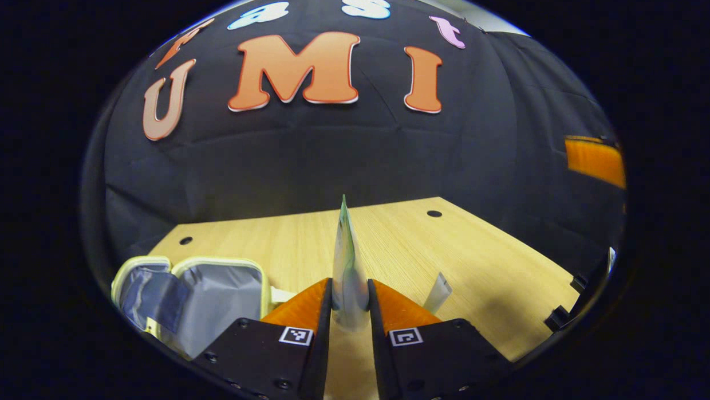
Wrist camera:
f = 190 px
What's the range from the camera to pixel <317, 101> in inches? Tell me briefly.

Pixel <317, 101> sits 5.3 in from the camera.

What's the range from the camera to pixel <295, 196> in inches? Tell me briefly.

Pixel <295, 196> sits 7.1 in from the camera.

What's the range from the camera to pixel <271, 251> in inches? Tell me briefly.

Pixel <271, 251> sits 5.2 in from the camera.

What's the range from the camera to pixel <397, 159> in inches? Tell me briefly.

Pixel <397, 159> sits 7.3 in from the camera.

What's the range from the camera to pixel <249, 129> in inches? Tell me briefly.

Pixel <249, 129> sits 5.1 in from the camera.

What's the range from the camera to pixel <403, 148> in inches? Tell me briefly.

Pixel <403, 148> sits 7.2 in from the camera.

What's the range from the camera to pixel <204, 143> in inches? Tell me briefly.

By my estimate, pixel <204, 143> is 4.6 in from the camera.

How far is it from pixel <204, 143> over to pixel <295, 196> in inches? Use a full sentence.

The vector from pixel <204, 143> to pixel <295, 196> has a length of 4.4 in.

